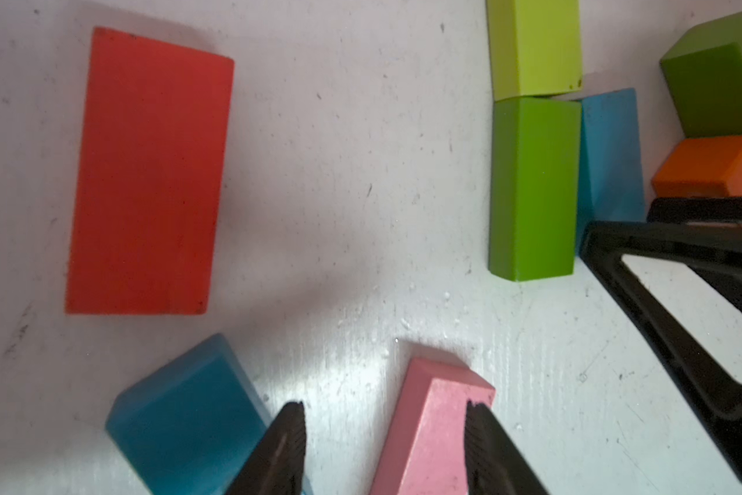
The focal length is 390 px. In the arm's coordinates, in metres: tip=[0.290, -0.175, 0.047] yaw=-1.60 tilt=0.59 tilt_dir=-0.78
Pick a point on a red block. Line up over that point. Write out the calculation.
Red block: pixel (147, 169)
Spot straight below the gripper: (336, 364)
Gap right in the image ≈ -0.051 m
Gap up in the image ≈ 0.059 m
Image right, in the arm's axes = (cos(yaw), sin(yaw)) = (cos(-1.60), sin(-1.60)) = (-0.029, -1.000)
Image up, in the arm's axes = (-sin(yaw), cos(yaw)) = (1.000, -0.029)
Move = gap right · image right + gap up · image up = -0.051 · (-0.029, -1.000) + 0.059 · (1.000, -0.029) = (0.060, 0.049) m
Goal = tip + move = (0.290, -0.175) + (0.060, 0.049) = (0.350, -0.126) m
Length of the move = √(0.060² + 0.049²) = 0.077 m
Already lined up (within 0.02 m)? 0.077 ≥ 0.02, so no
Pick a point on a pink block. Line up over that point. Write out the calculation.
Pink block: pixel (425, 453)
Spot straight below the gripper: (336, 364)
Gap right in the image ≈ 0.026 m
Gap up in the image ≈ -0.027 m
Image right, in the arm's axes = (cos(yaw), sin(yaw)) = (cos(-1.60), sin(-1.60)) = (-0.029, -1.000)
Image up, in the arm's axes = (-sin(yaw), cos(yaw)) = (1.000, -0.029)
Move = gap right · image right + gap up · image up = 0.026 · (-0.029, -1.000) + (-0.027) · (1.000, -0.029) = (-0.028, -0.025) m
Goal = tip + move = (0.290, -0.175) + (-0.028, -0.025) = (0.262, -0.200) m
Length of the move = √((-0.028)² + (-0.025)²) = 0.038 m
Already lined up (within 0.02 m)? 0.038 ≥ 0.02, so no
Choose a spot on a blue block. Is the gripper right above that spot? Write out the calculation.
Blue block: pixel (189, 424)
Spot straight below the gripper: (336, 364)
Gap right in the image ≈ -0.043 m
Gap up in the image ≈ -0.002 m
Image right, in the arm's axes = (cos(yaw), sin(yaw)) = (cos(-1.60), sin(-1.60)) = (-0.029, -1.000)
Image up, in the arm's axes = (-sin(yaw), cos(yaw)) = (1.000, -0.029)
Move = gap right · image right + gap up · image up = -0.043 · (-0.029, -1.000) + (-0.002) · (1.000, -0.029) = (-0.001, 0.043) m
Goal = tip + move = (0.290, -0.175) + (-0.001, 0.043) = (0.289, -0.132) m
Length of the move = √((-0.001)² + 0.043²) = 0.043 m
Lined up (within 0.02 m)? 0.043 ≥ 0.02, so no
